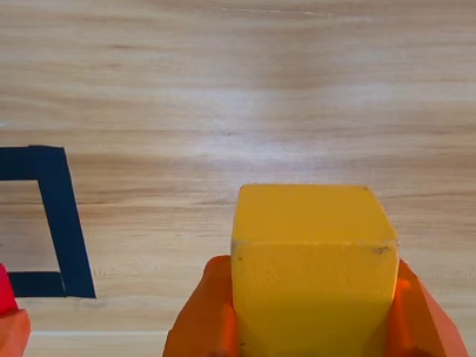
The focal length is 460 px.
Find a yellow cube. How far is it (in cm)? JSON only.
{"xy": [314, 247], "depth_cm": 11.0}
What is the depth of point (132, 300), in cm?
30.6
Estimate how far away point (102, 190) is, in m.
0.270
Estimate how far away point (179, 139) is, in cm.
25.6
